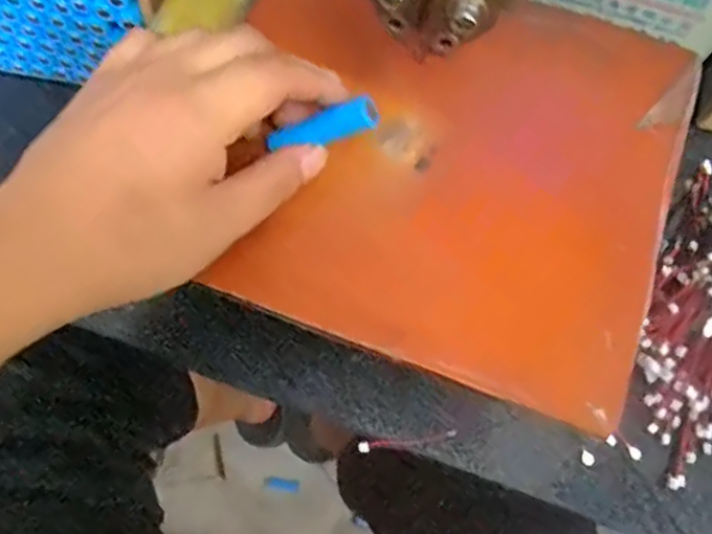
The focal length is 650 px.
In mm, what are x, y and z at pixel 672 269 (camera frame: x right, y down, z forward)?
(193, 2, 402)

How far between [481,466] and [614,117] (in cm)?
19.8

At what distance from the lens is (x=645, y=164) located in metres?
0.31

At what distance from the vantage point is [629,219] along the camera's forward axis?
0.30 metres

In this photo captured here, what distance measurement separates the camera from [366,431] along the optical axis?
37.0 cm

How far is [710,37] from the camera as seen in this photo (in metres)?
0.37

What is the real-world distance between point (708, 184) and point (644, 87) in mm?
149

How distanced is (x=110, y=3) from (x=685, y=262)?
0.37 metres

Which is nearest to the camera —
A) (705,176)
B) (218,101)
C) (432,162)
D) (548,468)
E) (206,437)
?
(218,101)

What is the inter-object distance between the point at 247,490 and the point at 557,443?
747 millimetres

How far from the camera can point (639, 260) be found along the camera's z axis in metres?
0.29

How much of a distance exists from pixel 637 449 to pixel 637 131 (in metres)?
0.18

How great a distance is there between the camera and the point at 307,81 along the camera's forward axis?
25.1 cm

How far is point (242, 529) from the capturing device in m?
1.02

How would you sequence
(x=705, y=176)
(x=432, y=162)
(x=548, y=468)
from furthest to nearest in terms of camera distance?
(x=705, y=176) → (x=548, y=468) → (x=432, y=162)

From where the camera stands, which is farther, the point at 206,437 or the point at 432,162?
the point at 206,437

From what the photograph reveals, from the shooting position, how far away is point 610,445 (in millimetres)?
371

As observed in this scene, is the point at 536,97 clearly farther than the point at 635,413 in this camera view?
No

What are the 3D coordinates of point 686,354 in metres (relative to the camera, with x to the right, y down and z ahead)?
(0.189, 0.050, 0.379)

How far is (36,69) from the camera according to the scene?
0.41 metres

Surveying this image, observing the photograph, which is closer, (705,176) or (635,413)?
(635,413)

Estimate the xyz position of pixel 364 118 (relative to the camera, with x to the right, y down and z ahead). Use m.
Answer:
(0.003, -0.059, 0.260)

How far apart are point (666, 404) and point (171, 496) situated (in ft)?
2.70
